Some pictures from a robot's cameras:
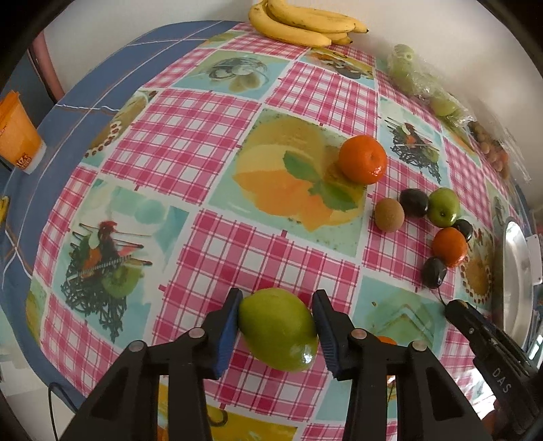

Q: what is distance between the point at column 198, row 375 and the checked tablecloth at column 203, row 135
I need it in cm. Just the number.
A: 17.7
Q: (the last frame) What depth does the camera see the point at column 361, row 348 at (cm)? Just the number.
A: 6.6
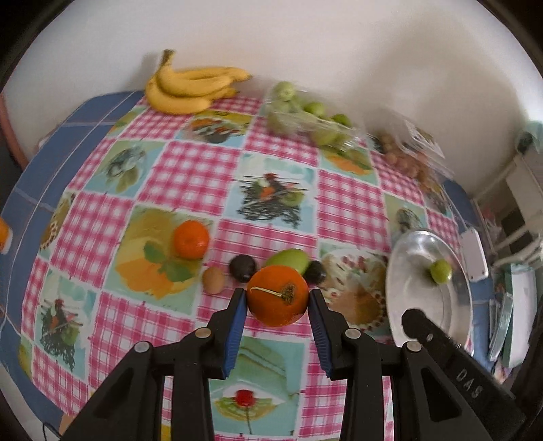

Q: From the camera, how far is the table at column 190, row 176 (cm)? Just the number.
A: 26.7
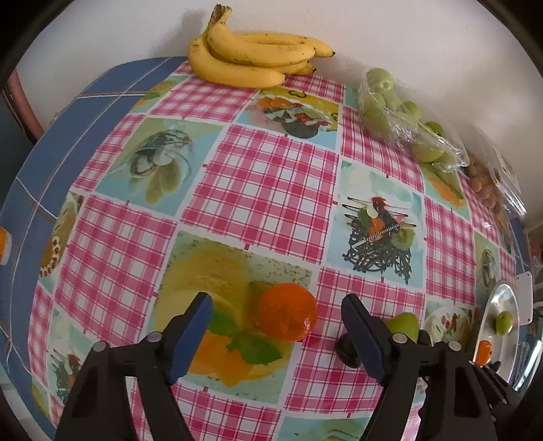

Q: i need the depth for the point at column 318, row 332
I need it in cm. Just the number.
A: 15.1
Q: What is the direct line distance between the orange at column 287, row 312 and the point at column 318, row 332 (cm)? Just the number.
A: 4.9
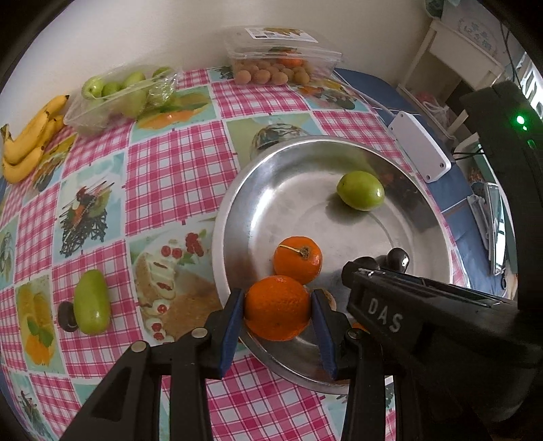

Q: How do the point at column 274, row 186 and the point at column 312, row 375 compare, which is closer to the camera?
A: point at column 312, row 375
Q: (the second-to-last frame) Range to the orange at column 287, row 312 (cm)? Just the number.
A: 12.1
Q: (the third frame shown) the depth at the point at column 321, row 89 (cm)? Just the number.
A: 26.4
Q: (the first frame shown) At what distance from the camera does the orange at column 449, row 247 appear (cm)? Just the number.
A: 13.3
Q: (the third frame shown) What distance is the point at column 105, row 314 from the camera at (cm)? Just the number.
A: 12.7
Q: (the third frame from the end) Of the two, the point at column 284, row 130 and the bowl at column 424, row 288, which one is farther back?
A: point at column 284, row 130
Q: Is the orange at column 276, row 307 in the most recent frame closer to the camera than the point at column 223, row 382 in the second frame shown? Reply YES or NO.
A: YES.
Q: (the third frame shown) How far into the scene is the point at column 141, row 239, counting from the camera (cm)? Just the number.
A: 15.4
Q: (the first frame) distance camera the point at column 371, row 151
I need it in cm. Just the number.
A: 13.7
